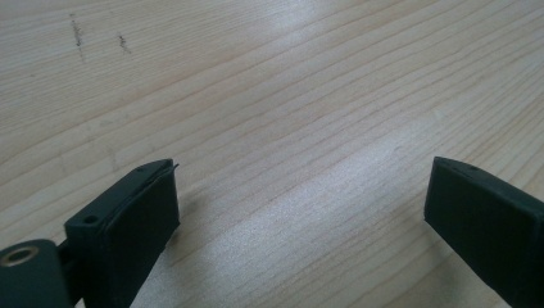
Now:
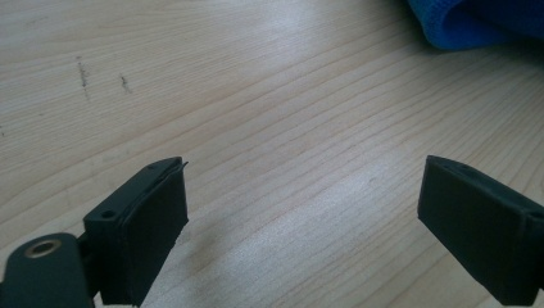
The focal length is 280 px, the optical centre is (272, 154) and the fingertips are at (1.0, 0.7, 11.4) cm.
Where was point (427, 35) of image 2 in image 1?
out of view
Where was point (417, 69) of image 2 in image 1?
[448, 29]
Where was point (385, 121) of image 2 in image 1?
[412, 85]
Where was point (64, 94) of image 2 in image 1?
[57, 54]
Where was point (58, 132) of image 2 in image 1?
[50, 95]
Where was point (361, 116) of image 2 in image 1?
[385, 79]
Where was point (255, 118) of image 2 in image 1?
[267, 81]
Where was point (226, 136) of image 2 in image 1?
[235, 100]
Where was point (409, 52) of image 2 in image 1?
[438, 11]
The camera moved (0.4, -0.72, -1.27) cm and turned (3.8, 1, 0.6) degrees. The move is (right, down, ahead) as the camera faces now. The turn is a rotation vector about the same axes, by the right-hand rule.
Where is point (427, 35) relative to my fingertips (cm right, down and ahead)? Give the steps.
Same point in image 1: out of view, so can't triangulate
Depth by eye ≈ 16.1 cm
Right of the camera ≈ 9.1 cm
Down from the camera ≈ -6.9 cm
From the fingertips = (right, down, depth) - fingertips = (9.1, -6.9, 16.1) - (1.0, 0.7, 11.4) = (8.1, -7.6, 4.7) cm
Would the fingertips close on that exact spot? no
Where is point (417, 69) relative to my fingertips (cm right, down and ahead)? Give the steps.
Same point in image 1: (448, 29)
Lens distortion: small
Corrected for the turn = (448, 29) rotated by (-3.8, -1, -0.6) degrees = (436, 50)
Disparity in x = 436 - 417 = 19 px
Pixels from centre = 436 - 272 = 164 px
Depth = (focal length * move right - pixels from centre * move ahead) / disparity = (280 * 0.4 - 164 * (-1.27)) / 19 = (112 - (-208.28)) / 19 = 320.28 / 19 = 16.9 cm
Right of the camera = (x - centre x) * depth / focal length = (417 - 272) * 16.9 / 280 = 8.8 cm
Down from the camera = (y - centre y) * depth / focal length = (69 - 154) * 16.9 / 280 = -5.1 cm
From the fingertips = (right, down, depth) - fingertips = (8.8, -5.1, 16.9) - (1.0, 0.7, 11.4) = (7.8, -5.8, 5.5) cm
Would the fingertips close on that exact spot? no
